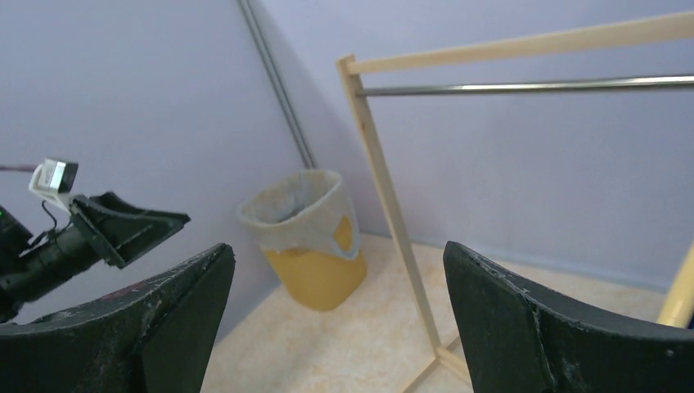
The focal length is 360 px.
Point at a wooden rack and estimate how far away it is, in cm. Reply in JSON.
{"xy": [666, 28], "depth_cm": 19.3}
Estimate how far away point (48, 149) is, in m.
0.705
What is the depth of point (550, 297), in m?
0.088
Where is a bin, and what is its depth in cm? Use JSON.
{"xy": [297, 217], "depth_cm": 77.4}
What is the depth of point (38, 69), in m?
0.684
